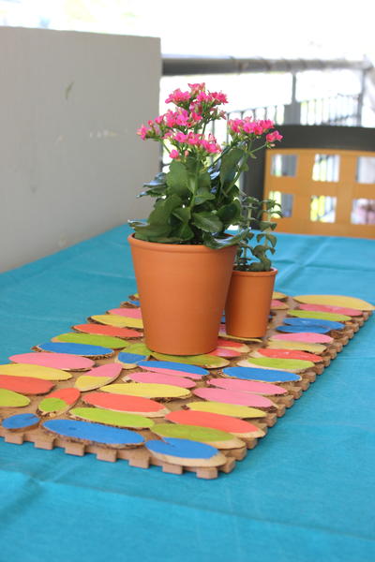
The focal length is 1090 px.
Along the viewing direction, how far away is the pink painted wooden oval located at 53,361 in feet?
4.6 feet.

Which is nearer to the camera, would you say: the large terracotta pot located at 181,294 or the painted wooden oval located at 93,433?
The painted wooden oval.

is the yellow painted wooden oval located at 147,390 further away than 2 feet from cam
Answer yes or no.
Yes.

